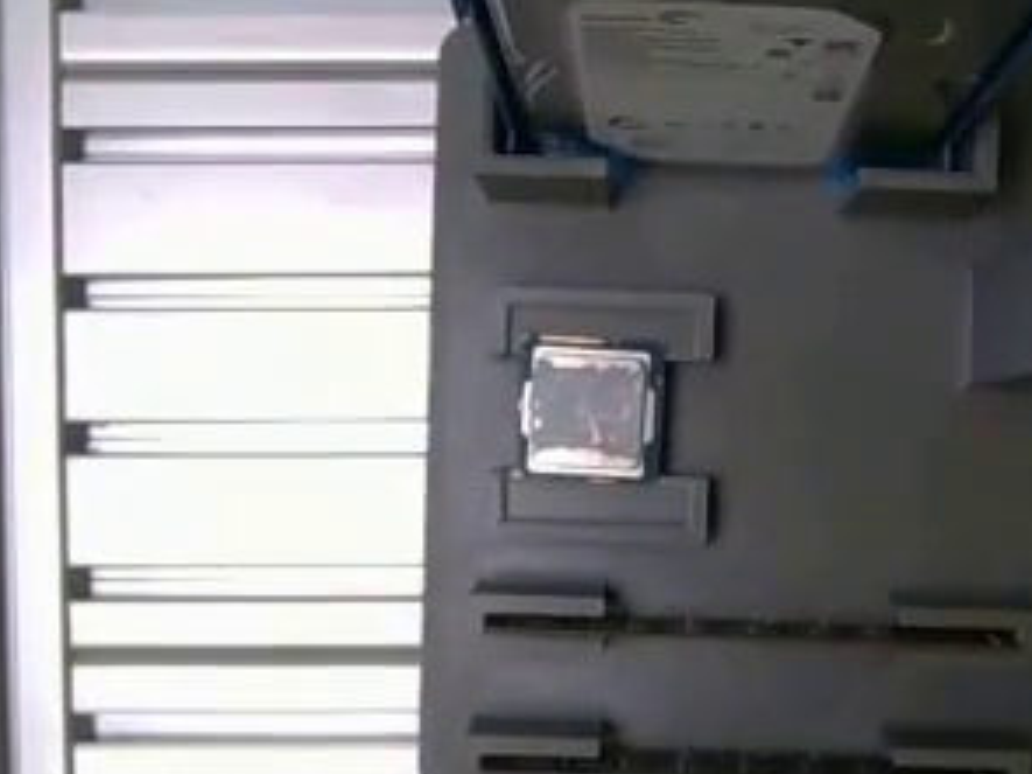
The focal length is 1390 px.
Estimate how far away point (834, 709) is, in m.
0.369
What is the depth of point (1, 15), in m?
0.370
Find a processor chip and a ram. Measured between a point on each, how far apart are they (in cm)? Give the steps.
Processor chip: at (589, 411), depth ≈ 35.5 cm
Ram: at (753, 765), depth ≈ 36.9 cm
Offset in the image plane ≈ 10.3 cm
Depth offset = 36.9 - 35.5 = 1.4 cm
Total distance = √(offset in the image plane² + depth offset²) = √(10.3² + 1.4²) = 10.4 cm
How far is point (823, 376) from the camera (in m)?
0.366
